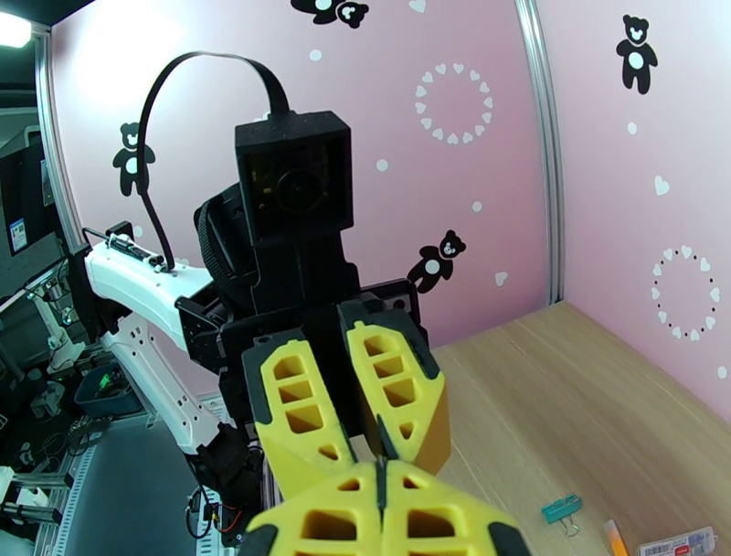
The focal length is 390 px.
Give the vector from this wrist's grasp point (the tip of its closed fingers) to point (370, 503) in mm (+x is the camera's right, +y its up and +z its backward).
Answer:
(-4, 5, 20)

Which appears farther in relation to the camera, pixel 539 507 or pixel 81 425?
pixel 81 425

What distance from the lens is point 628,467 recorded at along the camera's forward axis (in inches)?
16.48

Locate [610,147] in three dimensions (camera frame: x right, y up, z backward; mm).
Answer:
(471, 284, -628)

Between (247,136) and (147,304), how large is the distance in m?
0.244

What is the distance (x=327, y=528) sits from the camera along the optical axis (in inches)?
2.87

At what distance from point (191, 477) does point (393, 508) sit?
0.659m

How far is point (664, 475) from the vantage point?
1.236 ft

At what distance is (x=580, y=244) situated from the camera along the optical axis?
0.820 meters

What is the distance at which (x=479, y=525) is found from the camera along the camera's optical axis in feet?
0.199

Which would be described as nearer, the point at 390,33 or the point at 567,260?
the point at 390,33

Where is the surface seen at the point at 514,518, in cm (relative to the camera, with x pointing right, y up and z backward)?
(18.0, -30.3, -41.0)

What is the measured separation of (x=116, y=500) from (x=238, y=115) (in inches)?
30.03

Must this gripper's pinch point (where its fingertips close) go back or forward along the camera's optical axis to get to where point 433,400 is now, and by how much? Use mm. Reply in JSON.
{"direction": "forward", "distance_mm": 25}

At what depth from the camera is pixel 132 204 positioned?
1.983ft

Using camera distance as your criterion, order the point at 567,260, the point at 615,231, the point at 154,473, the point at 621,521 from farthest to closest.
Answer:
the point at 567,260 → the point at 615,231 → the point at 154,473 → the point at 621,521

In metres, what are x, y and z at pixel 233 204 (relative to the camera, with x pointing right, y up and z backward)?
(-0.081, 0.047, -0.202)

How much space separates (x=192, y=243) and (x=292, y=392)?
0.652 meters

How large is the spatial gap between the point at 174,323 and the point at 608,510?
1.801 feet

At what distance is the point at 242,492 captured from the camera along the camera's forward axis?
480 mm

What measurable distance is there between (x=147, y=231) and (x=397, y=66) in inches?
23.12

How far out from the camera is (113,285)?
0.313 meters

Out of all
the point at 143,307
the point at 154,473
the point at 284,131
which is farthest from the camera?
the point at 154,473

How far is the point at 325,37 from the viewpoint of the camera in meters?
0.614

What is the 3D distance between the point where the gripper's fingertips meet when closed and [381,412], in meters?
0.025

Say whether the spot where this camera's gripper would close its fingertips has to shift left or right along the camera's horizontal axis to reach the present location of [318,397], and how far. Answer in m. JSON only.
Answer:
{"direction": "left", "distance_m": 0.021}

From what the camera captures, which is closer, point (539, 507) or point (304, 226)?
point (304, 226)
